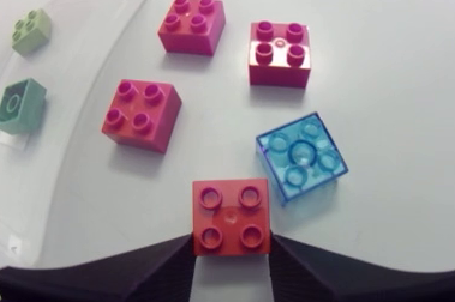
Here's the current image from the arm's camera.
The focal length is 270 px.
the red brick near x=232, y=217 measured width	3.0 cm.
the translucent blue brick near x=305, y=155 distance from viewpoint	11.5 cm.
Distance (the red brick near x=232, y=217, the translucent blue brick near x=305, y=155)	4.1 cm.
